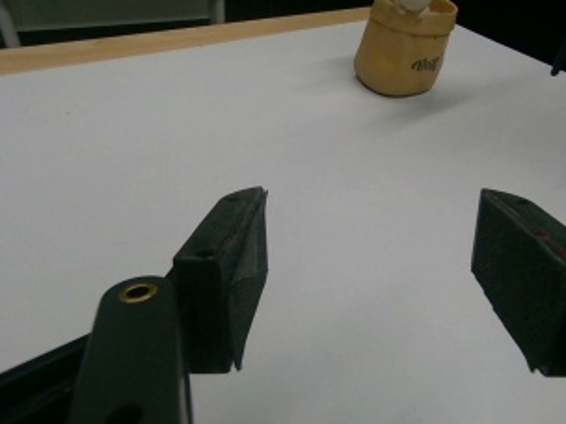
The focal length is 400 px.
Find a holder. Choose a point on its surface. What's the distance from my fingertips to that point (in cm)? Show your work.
Where the fingertips would meet: at (368, 224), depth ≈ 11.2 cm
Holder: at (406, 49), depth ≈ 34.9 cm
Forward = object depth − fingertip depth = 34.9 − 11.2 = 23.7 cm
Right of the fingertips ≈ 5.6 cm
Down from the fingertips ≈ -13.8 cm
Total distance = √(forward² + right² + down²) = √(23.7² + 5.6² + (-13.8)²) = 28.0 cm
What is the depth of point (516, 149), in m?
0.34
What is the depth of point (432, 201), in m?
0.27
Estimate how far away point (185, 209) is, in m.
0.23
